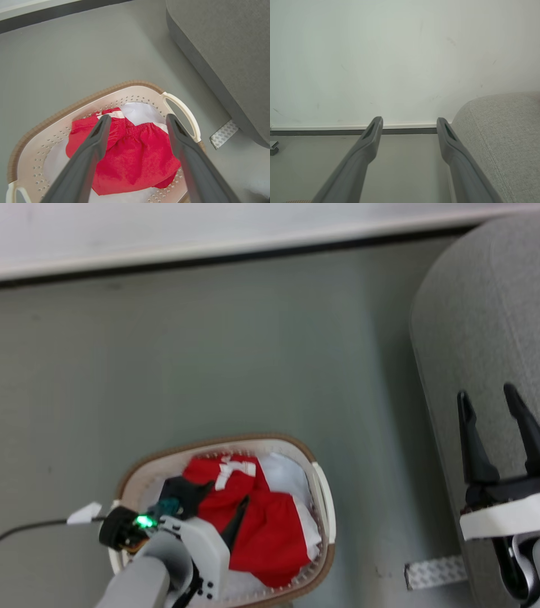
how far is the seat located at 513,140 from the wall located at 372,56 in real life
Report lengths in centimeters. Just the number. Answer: 51.3
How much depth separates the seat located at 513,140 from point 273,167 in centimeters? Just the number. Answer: 43.8
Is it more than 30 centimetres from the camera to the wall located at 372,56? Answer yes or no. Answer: Yes.
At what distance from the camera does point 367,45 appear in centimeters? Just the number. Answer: 53.1
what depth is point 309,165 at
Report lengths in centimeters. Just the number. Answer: 62.4
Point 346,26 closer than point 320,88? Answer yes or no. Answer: Yes.
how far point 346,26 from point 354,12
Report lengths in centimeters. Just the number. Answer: 5.6
